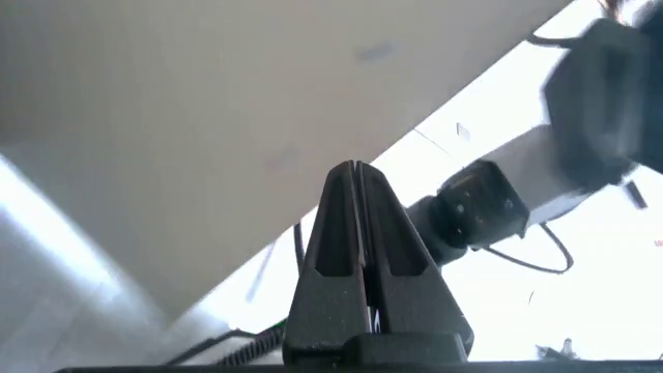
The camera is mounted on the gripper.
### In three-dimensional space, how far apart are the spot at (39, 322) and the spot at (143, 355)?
I get 6 inches.

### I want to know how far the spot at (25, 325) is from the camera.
The spot at (25, 325) sits about 19 inches away.

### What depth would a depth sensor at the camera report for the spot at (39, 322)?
19 inches or so.

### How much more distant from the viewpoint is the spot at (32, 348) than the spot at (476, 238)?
Around 6 inches deeper.

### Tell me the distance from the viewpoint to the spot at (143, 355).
21 inches or so.

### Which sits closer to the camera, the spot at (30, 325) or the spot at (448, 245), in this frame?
The spot at (448, 245) is closer.

